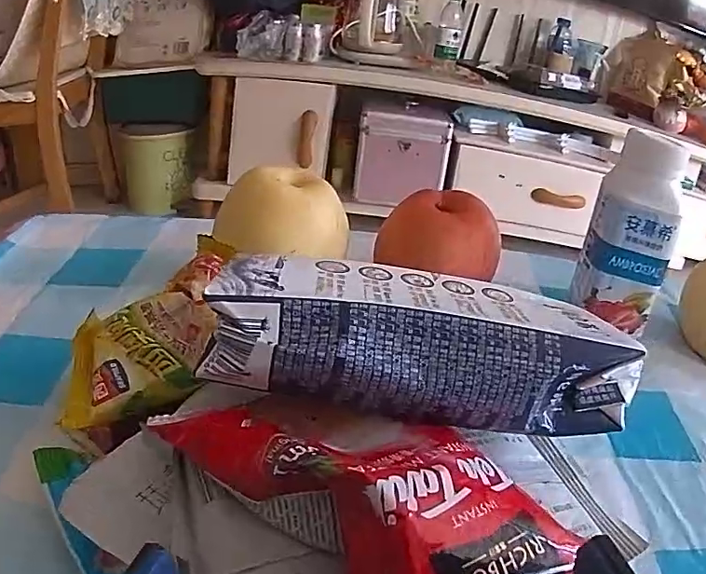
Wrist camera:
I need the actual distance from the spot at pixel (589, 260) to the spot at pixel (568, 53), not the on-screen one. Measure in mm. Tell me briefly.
Around 1403 millimetres, point to point.
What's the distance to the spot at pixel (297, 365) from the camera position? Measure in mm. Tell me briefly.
Close to 144 millimetres.
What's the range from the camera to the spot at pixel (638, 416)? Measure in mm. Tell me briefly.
I'd estimate 277 millimetres.
